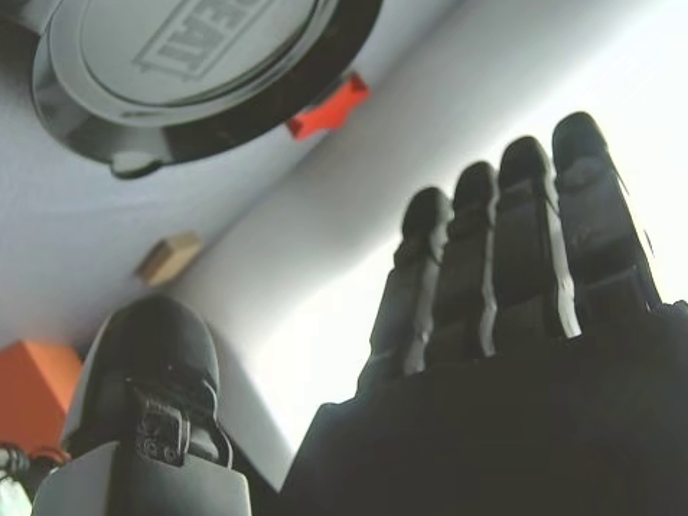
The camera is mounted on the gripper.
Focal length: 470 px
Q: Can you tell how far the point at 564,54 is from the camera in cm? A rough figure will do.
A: Approximately 34cm.
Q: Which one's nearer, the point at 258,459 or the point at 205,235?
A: Pretty sure it's the point at 205,235.
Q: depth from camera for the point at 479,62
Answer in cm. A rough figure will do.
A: Its depth is about 36cm.
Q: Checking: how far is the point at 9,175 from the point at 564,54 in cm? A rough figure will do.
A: Close to 35cm.
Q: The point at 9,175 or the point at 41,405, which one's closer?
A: The point at 9,175 is closer to the camera.
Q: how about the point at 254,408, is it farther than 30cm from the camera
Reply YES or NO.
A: YES
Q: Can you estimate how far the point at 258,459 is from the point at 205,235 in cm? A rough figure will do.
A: Just about 33cm.
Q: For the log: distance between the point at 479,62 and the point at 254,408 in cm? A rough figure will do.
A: About 48cm apart.
